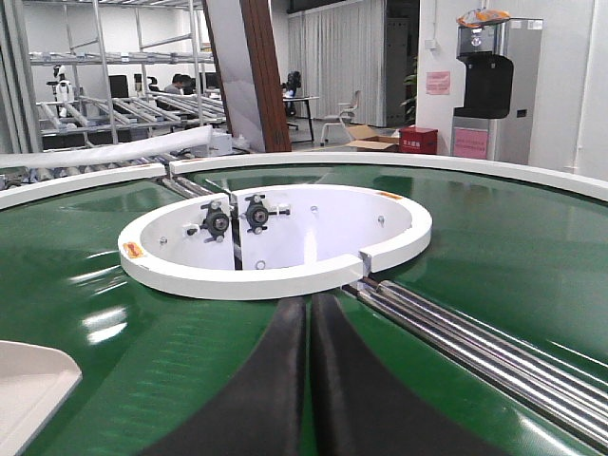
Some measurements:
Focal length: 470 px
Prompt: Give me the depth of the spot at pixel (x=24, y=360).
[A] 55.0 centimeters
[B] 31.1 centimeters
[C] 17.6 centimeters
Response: [A] 55.0 centimeters

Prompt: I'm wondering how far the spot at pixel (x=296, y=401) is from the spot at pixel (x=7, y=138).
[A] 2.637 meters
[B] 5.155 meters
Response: [A] 2.637 meters

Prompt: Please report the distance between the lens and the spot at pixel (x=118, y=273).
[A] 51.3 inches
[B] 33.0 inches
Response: [B] 33.0 inches

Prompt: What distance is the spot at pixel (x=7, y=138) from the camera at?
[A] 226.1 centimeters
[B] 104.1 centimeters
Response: [A] 226.1 centimeters

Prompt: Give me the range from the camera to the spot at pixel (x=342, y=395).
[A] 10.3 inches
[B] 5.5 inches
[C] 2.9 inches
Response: [C] 2.9 inches

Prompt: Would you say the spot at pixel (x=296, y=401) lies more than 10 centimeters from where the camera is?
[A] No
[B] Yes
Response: [A] No

